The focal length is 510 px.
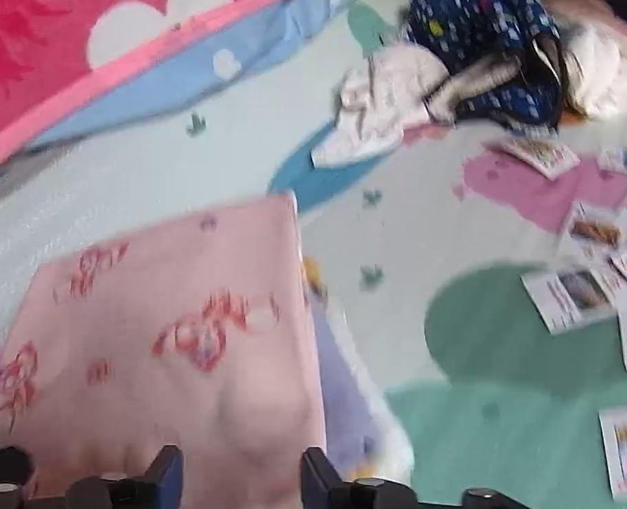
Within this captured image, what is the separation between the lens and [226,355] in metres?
0.223

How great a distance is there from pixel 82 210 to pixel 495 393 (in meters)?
0.363

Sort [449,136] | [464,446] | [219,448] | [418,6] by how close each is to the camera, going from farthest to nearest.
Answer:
[418,6], [449,136], [464,446], [219,448]

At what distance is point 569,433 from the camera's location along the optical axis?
26.5cm

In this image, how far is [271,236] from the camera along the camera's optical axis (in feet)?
0.874

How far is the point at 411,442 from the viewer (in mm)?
288

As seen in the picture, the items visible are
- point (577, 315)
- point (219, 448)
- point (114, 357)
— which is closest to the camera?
point (219, 448)

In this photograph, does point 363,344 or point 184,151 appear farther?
point 184,151

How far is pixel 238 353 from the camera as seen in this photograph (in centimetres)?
22.3

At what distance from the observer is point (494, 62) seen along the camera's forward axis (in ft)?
1.876

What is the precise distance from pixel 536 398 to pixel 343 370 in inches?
5.39

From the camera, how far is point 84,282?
10.91 inches

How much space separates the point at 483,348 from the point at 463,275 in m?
0.075

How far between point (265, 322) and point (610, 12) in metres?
0.825

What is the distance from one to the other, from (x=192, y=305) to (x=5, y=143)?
24.8 centimetres

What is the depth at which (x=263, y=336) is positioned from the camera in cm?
22.7

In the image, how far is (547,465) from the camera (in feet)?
0.829

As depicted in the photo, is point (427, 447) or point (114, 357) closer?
point (114, 357)

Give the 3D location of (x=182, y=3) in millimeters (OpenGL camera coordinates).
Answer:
(-119, 254, -454)

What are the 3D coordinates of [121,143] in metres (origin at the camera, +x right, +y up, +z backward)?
(-0.174, 0.107, -0.444)

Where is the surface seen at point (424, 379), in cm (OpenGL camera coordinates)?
(7.3, -7.9, -32.2)

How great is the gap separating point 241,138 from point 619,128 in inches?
17.26

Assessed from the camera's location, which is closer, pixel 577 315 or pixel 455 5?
pixel 577 315
